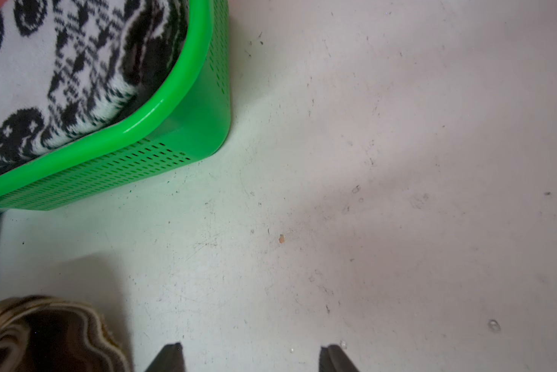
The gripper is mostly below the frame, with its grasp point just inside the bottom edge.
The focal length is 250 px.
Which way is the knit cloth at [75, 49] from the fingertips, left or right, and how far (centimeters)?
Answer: left by 15.0 cm
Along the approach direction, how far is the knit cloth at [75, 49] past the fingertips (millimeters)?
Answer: 179 mm
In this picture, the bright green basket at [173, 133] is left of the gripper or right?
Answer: left
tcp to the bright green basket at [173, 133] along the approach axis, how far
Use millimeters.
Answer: 129 mm
